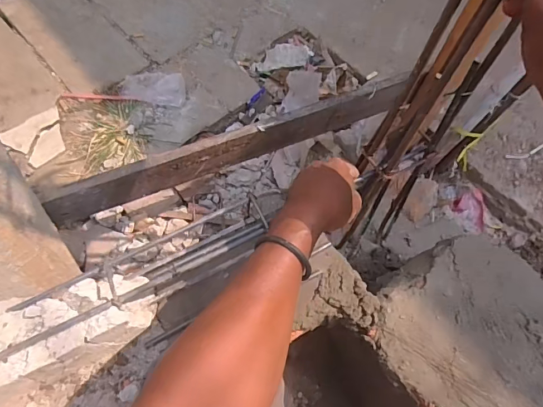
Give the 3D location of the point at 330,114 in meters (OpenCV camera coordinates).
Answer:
(0.099, -0.149, 0.678)

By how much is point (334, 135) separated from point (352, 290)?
1.547 feet

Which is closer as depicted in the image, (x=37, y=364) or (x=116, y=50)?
(x=37, y=364)

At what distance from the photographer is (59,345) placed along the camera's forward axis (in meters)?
0.381

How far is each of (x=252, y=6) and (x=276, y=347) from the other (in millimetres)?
930

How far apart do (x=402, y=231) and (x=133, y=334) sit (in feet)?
1.832

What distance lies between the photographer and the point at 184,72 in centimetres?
91.1

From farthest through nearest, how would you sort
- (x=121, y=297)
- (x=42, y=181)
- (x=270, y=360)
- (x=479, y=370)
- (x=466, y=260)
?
1. (x=42, y=181)
2. (x=466, y=260)
3. (x=479, y=370)
4. (x=121, y=297)
5. (x=270, y=360)

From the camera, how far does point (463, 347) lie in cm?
50.6

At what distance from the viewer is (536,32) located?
0.781 ft

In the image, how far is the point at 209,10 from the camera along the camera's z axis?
0.985 metres

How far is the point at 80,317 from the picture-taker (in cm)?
39.3

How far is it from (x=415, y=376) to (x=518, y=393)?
0.406 feet

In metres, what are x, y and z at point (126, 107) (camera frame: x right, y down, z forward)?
(-0.316, -0.210, 0.858)

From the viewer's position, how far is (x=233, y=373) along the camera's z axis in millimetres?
279

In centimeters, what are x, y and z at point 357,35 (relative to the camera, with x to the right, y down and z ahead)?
(21.3, -41.8, 100.9)

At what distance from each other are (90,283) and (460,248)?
0.480m

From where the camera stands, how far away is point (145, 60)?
919 millimetres

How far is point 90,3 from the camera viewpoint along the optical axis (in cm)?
95.6

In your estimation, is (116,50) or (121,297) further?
(116,50)

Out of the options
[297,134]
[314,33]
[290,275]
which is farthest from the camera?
[314,33]

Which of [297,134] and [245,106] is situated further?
[245,106]

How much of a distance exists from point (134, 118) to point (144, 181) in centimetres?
30.2
